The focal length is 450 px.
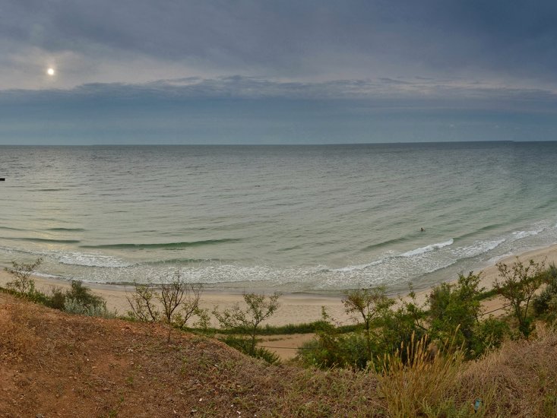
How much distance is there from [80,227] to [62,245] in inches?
219

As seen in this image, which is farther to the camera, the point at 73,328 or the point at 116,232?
the point at 116,232

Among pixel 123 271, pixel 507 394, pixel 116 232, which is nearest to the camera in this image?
pixel 507 394

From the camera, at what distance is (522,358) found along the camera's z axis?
21.5ft

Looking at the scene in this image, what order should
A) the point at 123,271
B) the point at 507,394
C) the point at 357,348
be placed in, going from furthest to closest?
the point at 123,271, the point at 357,348, the point at 507,394

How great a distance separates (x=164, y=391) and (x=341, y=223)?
31760 millimetres

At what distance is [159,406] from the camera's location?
646 cm

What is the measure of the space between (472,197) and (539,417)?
5107 centimetres

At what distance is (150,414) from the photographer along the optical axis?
6.26 m

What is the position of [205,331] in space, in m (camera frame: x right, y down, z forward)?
(-2.71, 4.55, 16.54)

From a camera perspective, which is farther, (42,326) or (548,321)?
(548,321)

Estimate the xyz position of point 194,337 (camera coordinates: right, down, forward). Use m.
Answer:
(-1.70, 2.60, 9.08)

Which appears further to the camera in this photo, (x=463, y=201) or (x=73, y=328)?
(x=463, y=201)

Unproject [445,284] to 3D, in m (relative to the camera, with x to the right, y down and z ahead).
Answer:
(6.03, 2.73, 16.25)

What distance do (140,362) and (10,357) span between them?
2005mm

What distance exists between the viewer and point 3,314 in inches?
337

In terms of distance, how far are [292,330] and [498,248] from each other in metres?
18.8

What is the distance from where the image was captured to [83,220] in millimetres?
40329

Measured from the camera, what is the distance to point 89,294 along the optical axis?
18.8 metres

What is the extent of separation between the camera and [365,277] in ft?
81.0

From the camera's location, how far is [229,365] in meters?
7.59

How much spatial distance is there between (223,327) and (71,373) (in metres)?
11.4

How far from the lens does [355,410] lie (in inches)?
234
